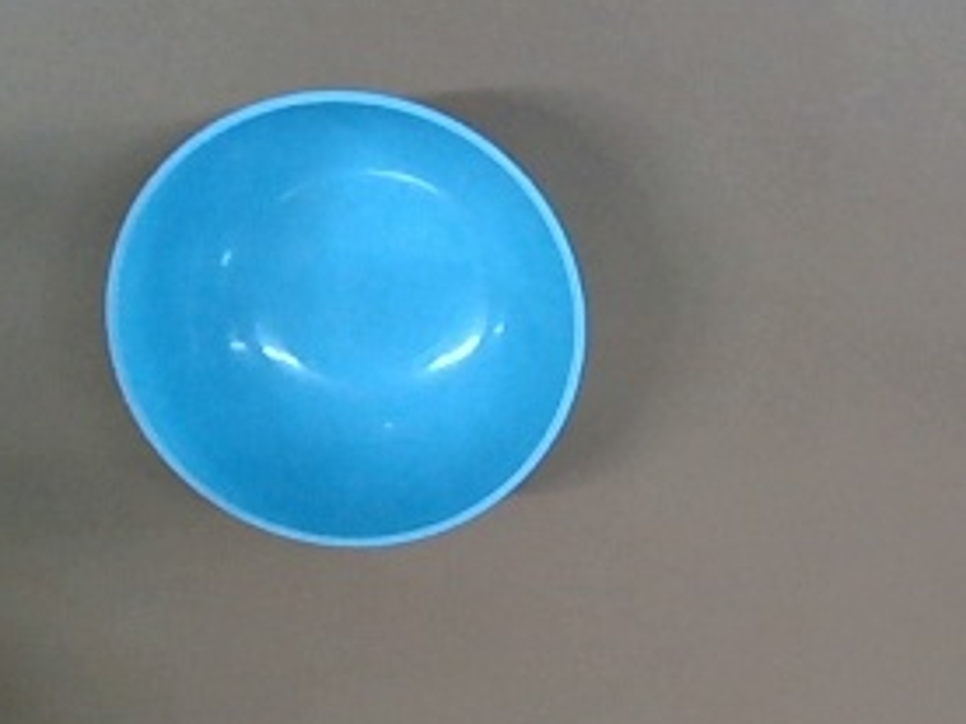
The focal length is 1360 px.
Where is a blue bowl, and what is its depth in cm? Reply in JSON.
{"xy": [341, 295], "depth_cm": 42.6}
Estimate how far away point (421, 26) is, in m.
0.42
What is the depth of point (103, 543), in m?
0.46
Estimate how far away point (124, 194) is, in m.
0.43
